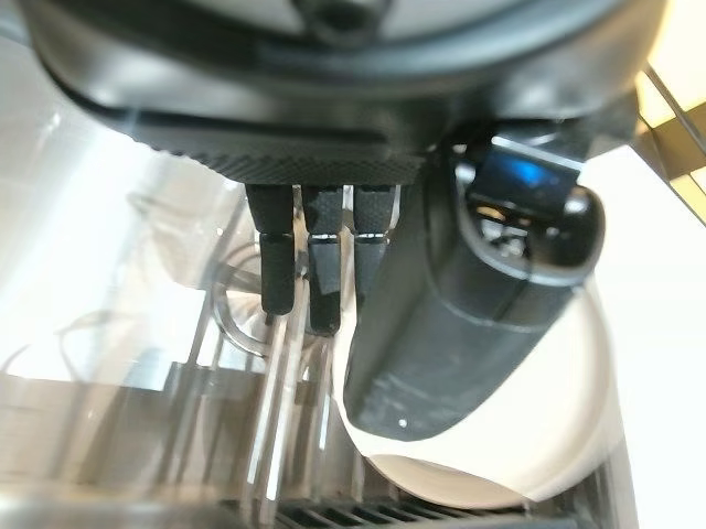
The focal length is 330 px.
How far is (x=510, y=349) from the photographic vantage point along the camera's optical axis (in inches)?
2.27

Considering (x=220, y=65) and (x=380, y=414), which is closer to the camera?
(x=220, y=65)

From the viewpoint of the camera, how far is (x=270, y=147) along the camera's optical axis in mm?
60

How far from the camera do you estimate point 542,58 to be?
4.6 centimetres

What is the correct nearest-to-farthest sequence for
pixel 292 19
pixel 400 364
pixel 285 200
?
pixel 292 19, pixel 400 364, pixel 285 200

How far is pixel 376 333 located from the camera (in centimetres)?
7.1

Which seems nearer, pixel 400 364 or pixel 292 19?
pixel 292 19

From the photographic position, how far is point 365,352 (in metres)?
0.08

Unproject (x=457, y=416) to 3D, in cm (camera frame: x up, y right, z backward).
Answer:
(-2.9, 1.9, -7.2)

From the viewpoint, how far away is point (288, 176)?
7.6 cm

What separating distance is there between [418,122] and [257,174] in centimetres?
4.0

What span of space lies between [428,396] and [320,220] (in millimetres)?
96

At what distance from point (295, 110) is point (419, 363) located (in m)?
0.05

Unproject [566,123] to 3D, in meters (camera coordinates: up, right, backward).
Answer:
(0.025, 0.032, -0.053)

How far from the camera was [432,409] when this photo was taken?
0.07m

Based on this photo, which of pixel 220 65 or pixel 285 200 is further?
pixel 285 200

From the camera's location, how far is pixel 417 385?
6.8cm

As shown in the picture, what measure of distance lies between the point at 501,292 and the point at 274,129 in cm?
4.4

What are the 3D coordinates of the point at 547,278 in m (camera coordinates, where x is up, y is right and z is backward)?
(0.000, 0.026, -0.048)

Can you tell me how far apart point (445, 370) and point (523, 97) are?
4.6 cm

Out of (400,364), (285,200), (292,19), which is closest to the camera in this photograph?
(292,19)

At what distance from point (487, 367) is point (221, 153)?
0.210ft

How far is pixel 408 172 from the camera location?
0.07 m
